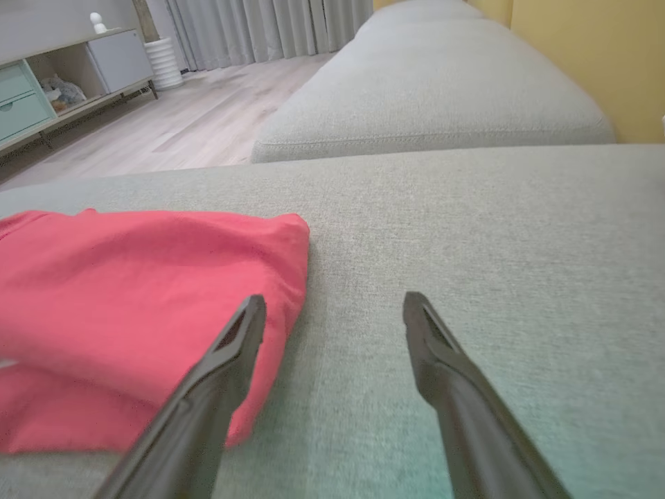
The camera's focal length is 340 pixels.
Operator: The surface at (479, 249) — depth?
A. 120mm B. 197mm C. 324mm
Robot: B.
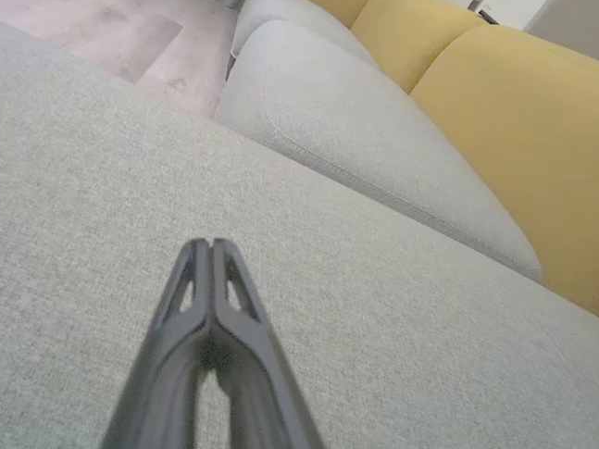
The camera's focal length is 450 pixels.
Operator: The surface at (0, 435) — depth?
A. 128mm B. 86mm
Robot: A.
